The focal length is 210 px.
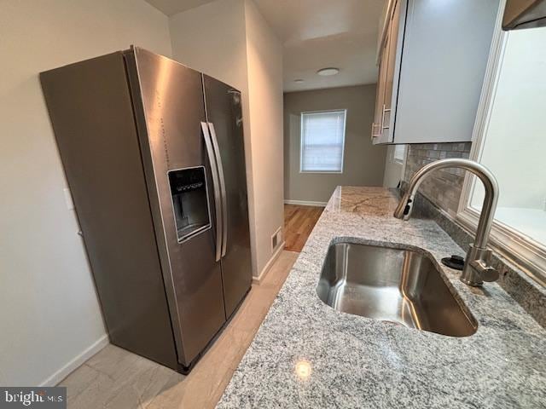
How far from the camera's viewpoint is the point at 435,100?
3.18ft

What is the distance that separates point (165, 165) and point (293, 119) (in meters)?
4.20

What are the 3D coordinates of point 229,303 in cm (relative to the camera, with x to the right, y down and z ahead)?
(-36, 81, 173)

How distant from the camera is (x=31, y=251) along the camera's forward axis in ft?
3.80

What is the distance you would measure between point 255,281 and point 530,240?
1.99 meters

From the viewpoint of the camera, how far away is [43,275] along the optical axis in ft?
3.95

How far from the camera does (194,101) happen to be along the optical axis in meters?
1.22

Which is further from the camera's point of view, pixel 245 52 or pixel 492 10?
pixel 245 52

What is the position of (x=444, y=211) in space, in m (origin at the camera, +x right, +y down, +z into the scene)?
(0.97, 0.04, 1.19)

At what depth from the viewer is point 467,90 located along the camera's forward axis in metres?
0.92

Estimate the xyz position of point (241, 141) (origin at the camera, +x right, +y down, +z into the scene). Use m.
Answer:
(-0.27, -0.52, 1.75)

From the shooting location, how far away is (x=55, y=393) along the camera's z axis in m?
1.24

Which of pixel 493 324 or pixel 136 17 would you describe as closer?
pixel 493 324

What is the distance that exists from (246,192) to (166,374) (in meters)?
1.38

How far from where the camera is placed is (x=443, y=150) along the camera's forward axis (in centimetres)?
131

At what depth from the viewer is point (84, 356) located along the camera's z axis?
141cm

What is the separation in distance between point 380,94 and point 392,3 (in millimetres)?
568

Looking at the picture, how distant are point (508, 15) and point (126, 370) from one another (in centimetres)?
227

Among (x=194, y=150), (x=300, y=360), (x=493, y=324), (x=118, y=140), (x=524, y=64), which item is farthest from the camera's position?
(x=194, y=150)

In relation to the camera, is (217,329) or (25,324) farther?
(217,329)

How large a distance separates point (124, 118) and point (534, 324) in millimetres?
1602

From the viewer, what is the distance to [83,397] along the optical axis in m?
1.21

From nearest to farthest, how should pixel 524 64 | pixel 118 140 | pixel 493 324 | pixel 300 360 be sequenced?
pixel 300 360 < pixel 493 324 < pixel 524 64 < pixel 118 140
